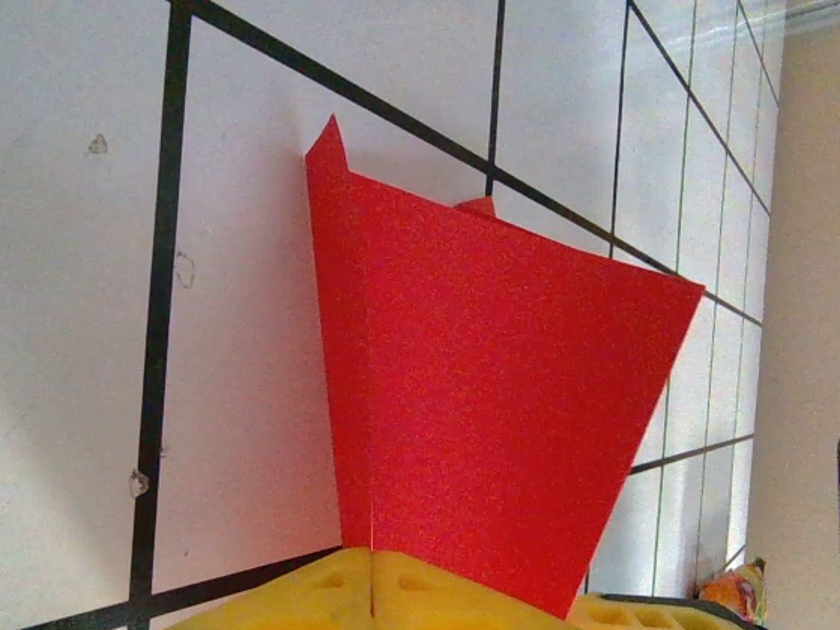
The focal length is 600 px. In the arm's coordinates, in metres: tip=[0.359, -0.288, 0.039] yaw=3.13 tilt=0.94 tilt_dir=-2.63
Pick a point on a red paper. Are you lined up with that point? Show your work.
Red paper: pixel (501, 357)
Going straight down, the gripper lands at: (248, 540)
Error right in the image ≈ 0.063 m
Error up in the image ≈ 0.034 m
Image right, in the arm's axes = (cos(yaw), sin(yaw)) = (cos(3.13), sin(3.13)) = (-1.000, 0.012)
Image up, in the arm's axes = (-sin(yaw), cos(yaw)) = (-0.012, -1.000)
Move = error right × image right + error up × image up = 0.063 × (-1.000, 0.012) + 0.034 × (-0.012, -1.000) = (-0.063, -0.033) m
New position = tip + move = (0.359, -0.288) + (-0.063, -0.033) = (0.296, -0.321) m
Length of the move = √((-0.063)² + (-0.033)²) = 0.071 m
Lined up (within 0.02 m)? 0.071 ≥ 0.02, so no
